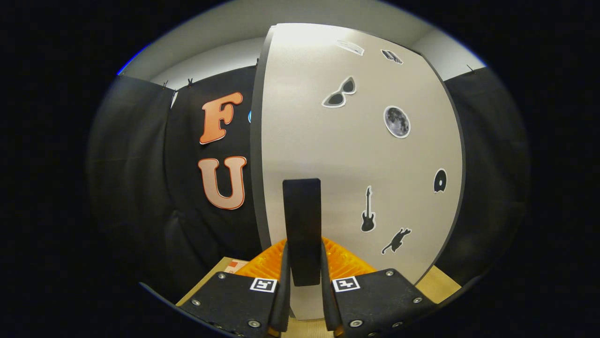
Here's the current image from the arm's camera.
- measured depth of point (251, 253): 72 centimeters
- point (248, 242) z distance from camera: 71 centimeters
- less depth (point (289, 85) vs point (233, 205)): point (289, 85)
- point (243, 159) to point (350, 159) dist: 61 centimeters
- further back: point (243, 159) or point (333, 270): point (243, 159)
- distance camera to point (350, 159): 16 centimeters
